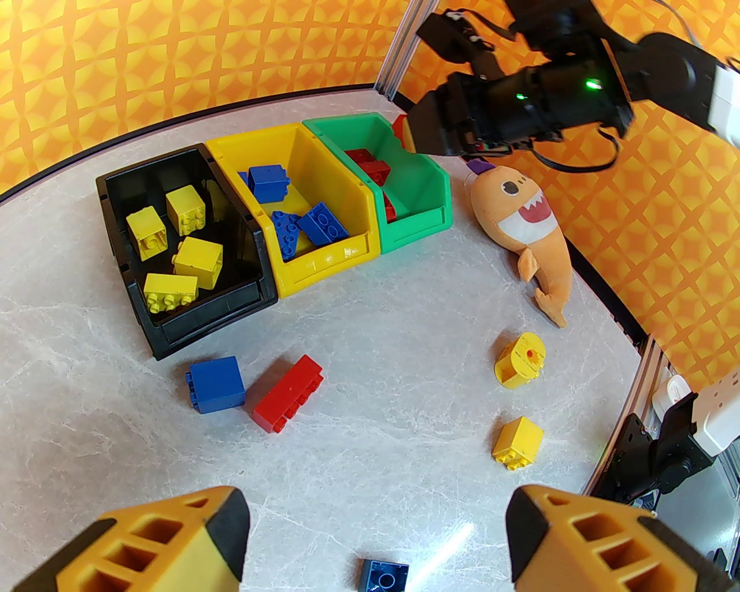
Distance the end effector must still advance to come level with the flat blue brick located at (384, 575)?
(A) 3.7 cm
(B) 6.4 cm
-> (B) 6.4 cm
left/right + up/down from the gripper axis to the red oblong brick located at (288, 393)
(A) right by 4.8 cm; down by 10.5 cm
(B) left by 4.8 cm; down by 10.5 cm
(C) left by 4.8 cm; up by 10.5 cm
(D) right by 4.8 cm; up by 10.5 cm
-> (B) left by 4.8 cm; down by 10.5 cm
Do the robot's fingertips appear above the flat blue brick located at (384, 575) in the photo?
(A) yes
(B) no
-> (A) yes
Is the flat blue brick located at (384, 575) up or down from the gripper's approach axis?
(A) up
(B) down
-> (B) down
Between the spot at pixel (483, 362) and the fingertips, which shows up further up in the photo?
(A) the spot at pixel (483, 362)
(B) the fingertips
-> (A) the spot at pixel (483, 362)
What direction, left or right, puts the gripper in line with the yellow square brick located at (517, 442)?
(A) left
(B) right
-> (B) right
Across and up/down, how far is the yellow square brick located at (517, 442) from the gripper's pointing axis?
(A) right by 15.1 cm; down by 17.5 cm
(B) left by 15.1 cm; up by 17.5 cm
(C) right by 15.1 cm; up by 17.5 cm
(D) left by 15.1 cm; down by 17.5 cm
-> (A) right by 15.1 cm; down by 17.5 cm
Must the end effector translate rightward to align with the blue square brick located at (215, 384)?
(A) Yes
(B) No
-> (B) No
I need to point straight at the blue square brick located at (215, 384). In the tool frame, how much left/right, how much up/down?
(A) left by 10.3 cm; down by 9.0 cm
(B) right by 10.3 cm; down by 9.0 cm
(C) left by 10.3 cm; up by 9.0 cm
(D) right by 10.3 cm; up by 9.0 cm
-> (A) left by 10.3 cm; down by 9.0 cm
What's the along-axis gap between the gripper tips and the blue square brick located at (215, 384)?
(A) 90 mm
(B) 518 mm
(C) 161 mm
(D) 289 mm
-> (C) 161 mm
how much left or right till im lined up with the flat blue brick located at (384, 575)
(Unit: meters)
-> Right by 0.020 m.
